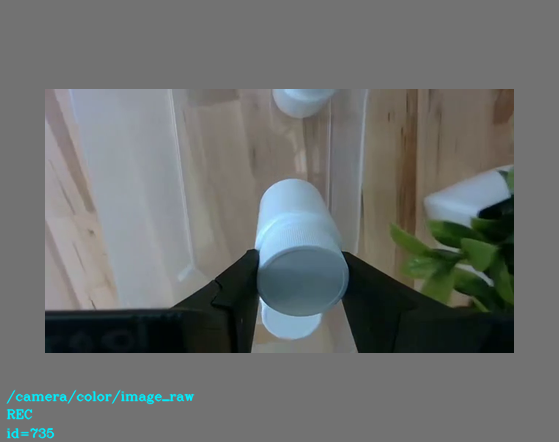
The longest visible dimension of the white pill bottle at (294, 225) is 0.092m.
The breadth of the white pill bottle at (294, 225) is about 0.031m.
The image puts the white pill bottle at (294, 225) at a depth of 0.095m.
